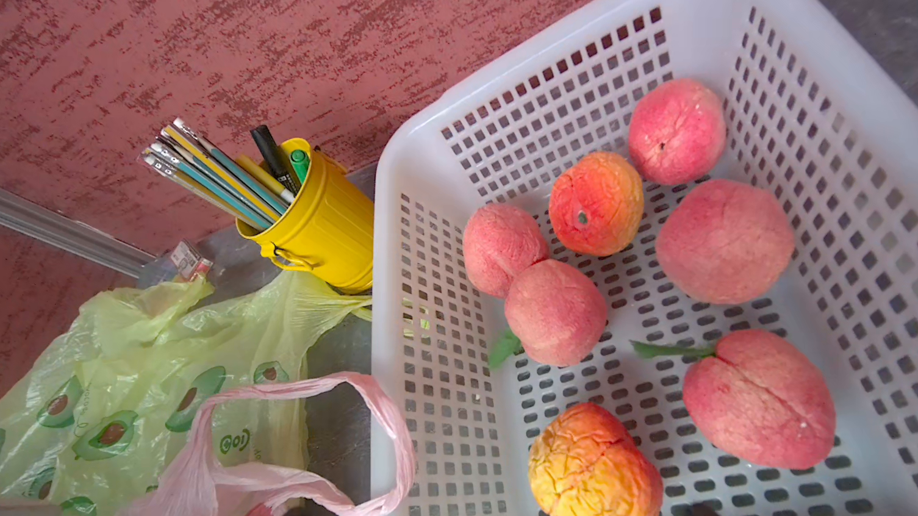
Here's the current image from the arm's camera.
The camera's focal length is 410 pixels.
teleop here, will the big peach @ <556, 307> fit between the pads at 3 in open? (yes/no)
Yes
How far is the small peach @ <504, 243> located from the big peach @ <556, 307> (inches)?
2.4 in
